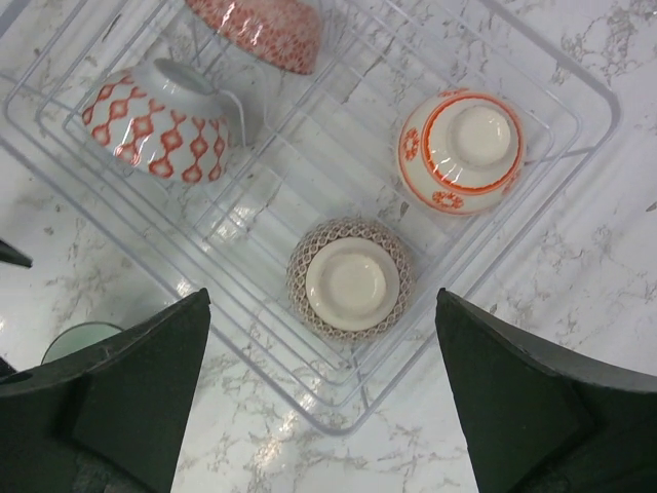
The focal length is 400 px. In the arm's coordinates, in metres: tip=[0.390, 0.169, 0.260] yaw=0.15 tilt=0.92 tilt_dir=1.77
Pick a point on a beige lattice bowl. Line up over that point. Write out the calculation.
Beige lattice bowl: at (350, 279)
Spot straight below the gripper: (338, 284)
Error right in the picture: about 0.010 m
Error up in the picture: about 0.004 m
Picture right, in the arm's axes = (cos(yaw), sin(yaw)) = (cos(0.15), sin(0.15)) = (0.989, 0.149)
Picture up, in the arm's axes = (-sin(yaw), cos(yaw)) = (-0.149, 0.989)
Move = error right * picture right + error up * picture up = 0.010 * (0.989, 0.149) + 0.004 * (-0.149, 0.989) = (0.009, 0.005) m
Target = tip + move = (0.390, 0.169) + (0.009, 0.005) = (0.399, 0.174) m
Length of the move = sqrt(0.009^2 + 0.005^2) = 0.010 m
Lined up already (within 0.02 m)? 0.010 < 0.02, so yes
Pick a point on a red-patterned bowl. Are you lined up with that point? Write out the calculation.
Red-patterned bowl: at (262, 26)
Spot straight below the gripper: (338, 284)
Error right in the picture: about -0.051 m
Error up in the picture: about 0.185 m
Picture right, in the arm's axes = (cos(yaw), sin(yaw)) = (cos(0.15), sin(0.15)) = (0.989, 0.149)
Picture up, in the arm's axes = (-sin(yaw), cos(yaw)) = (-0.149, 0.989)
Move = error right * picture right + error up * picture up = -0.051 * (0.989, 0.149) + 0.185 * (-0.149, 0.989) = (-0.078, 0.175) m
Target = tip + move = (0.390, 0.169) + (-0.078, 0.175) = (0.312, 0.344) m
Length of the move = sqrt((-0.078)^2 + 0.175^2) = 0.192 m
Lined up (within 0.02 m)? 0.192 >= 0.02, so no
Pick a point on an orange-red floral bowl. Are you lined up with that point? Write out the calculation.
Orange-red floral bowl: at (461, 150)
Spot straight below the gripper: (338, 284)
Error right in the picture: about 0.095 m
Error up in the picture: about 0.101 m
Picture right, in the arm's axes = (cos(yaw), sin(yaw)) = (cos(0.15), sin(0.15)) = (0.989, 0.149)
Picture up, in the arm's axes = (-sin(yaw), cos(yaw)) = (-0.149, 0.989)
Move = error right * picture right + error up * picture up = 0.095 * (0.989, 0.149) + 0.101 * (-0.149, 0.989) = (0.079, 0.114) m
Target = tip + move = (0.390, 0.169) + (0.079, 0.114) = (0.469, 0.283) m
Length of the move = sqrt(0.079^2 + 0.114^2) = 0.139 m
Lined up (within 0.02 m)? 0.139 >= 0.02, so no
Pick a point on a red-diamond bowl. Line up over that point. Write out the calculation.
Red-diamond bowl: at (159, 128)
Spot straight below the gripper: (338, 284)
Error right in the picture: about -0.123 m
Error up in the picture: about 0.112 m
Picture right, in the arm's axes = (cos(yaw), sin(yaw)) = (cos(0.15), sin(0.15)) = (0.989, 0.149)
Picture up, in the arm's axes = (-sin(yaw), cos(yaw)) = (-0.149, 0.989)
Move = error right * picture right + error up * picture up = -0.123 * (0.989, 0.149) + 0.112 * (-0.149, 0.989) = (-0.138, 0.092) m
Target = tip + move = (0.390, 0.169) + (-0.138, 0.092) = (0.252, 0.261) m
Length of the move = sqrt((-0.138)^2 + 0.092^2) = 0.166 m
Lined up already (within 0.02 m)? 0.166 >= 0.02, so no
